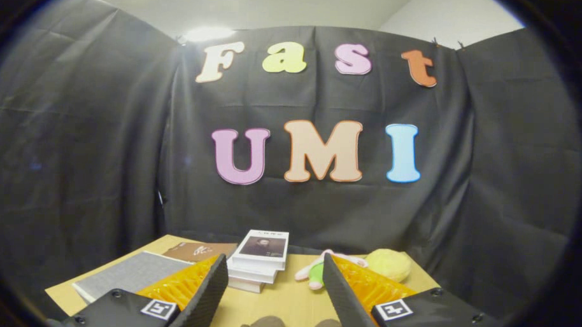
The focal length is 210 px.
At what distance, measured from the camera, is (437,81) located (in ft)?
2.90

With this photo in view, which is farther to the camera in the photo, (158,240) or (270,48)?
(270,48)

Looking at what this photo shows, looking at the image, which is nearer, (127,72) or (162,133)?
(127,72)

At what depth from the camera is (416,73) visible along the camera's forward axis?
90.1cm

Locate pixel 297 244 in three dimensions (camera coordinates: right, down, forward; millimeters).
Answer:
(36, 456, 954)

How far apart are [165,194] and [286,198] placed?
682 mm

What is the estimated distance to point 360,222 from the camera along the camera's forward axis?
908 millimetres

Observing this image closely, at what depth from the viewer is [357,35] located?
3.097ft

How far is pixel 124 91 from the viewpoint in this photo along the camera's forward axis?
28.41 inches

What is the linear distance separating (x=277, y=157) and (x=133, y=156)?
736 mm

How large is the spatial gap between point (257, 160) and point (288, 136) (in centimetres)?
19.9

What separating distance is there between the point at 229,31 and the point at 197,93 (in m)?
0.56

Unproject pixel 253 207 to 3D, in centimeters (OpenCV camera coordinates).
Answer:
(-18.2, 24.4, 98.9)

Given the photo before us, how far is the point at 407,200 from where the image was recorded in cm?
88.2

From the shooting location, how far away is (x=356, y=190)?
0.93 meters

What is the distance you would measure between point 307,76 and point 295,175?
1.881 feet

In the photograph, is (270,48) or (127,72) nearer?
(127,72)

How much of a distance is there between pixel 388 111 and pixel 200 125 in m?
0.96

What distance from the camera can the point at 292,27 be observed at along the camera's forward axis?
38.93 inches

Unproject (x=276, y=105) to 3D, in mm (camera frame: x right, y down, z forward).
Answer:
(-71, -323, 981)

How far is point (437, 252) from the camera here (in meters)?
0.83
